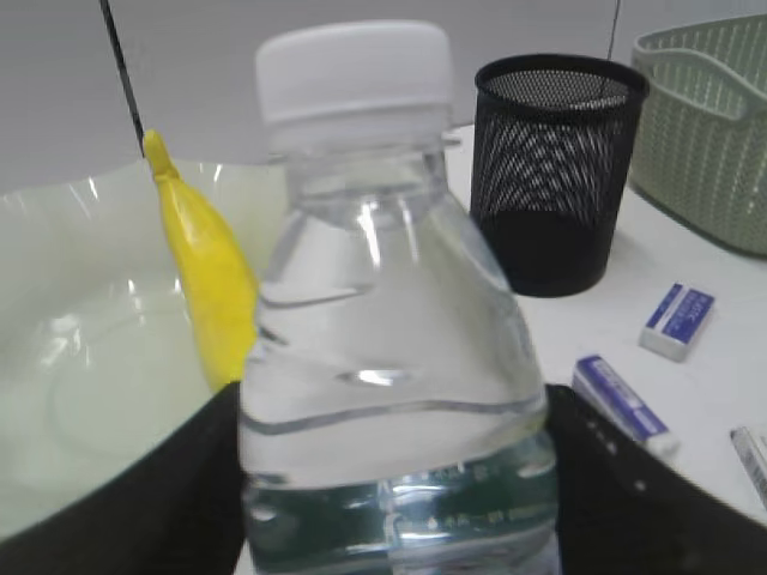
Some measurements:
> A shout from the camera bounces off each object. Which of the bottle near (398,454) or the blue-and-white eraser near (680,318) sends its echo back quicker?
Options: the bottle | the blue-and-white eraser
the bottle
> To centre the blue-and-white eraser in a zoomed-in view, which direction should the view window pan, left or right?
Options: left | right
right
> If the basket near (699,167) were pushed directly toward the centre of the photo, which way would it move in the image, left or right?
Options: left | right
left
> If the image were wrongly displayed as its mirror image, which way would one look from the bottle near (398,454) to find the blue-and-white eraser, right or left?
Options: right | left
left
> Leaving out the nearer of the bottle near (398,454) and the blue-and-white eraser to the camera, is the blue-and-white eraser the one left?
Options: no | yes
yes
